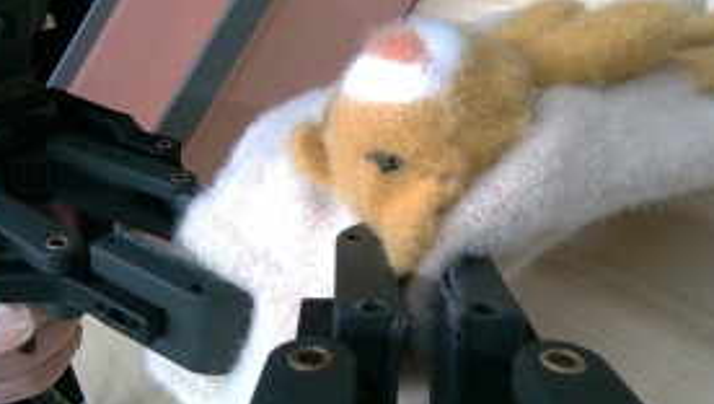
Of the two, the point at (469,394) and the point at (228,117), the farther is the point at (228,117).
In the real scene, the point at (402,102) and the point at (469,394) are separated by 0.05 meters, point to point.
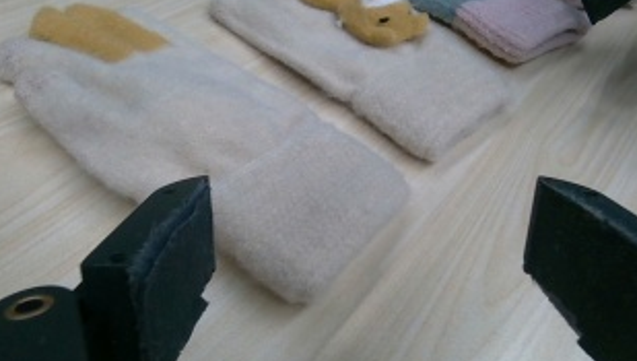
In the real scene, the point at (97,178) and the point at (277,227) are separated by 0.08 meters, point to point.
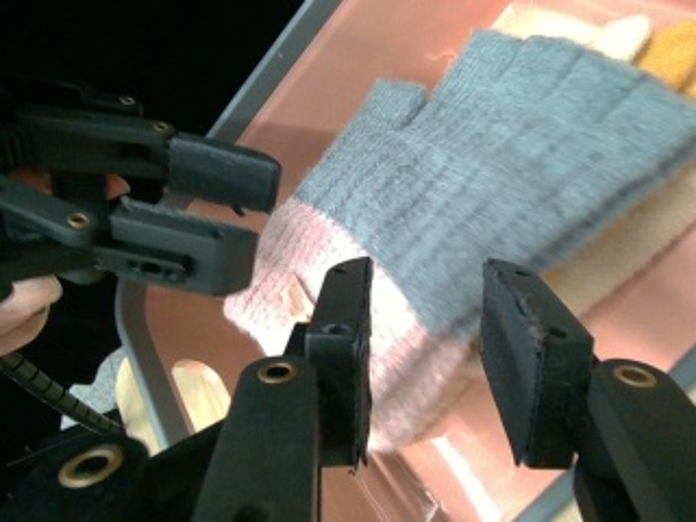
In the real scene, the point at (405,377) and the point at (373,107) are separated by 0.11 meters, point to point.
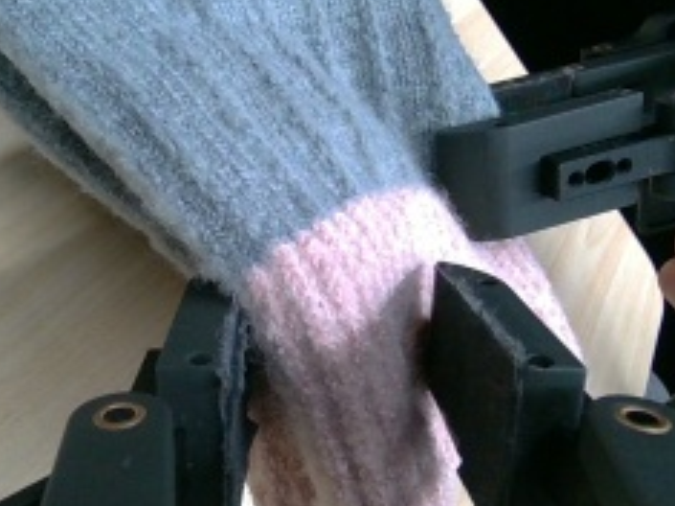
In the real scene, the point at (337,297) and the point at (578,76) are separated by 0.10 meters, point to point.
